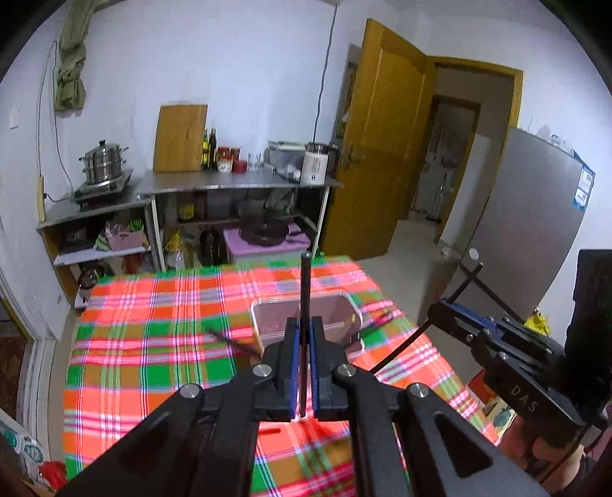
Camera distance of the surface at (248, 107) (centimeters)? It's 127.1cm away.
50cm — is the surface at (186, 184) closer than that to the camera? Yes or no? No
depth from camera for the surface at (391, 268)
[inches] 82.2in, roughly.
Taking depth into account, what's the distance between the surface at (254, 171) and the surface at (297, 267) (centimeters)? Roughly 101.5cm.
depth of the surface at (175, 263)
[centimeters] 133.1cm from the camera.
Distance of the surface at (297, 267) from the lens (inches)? It's roughly 25.2in from the lens.
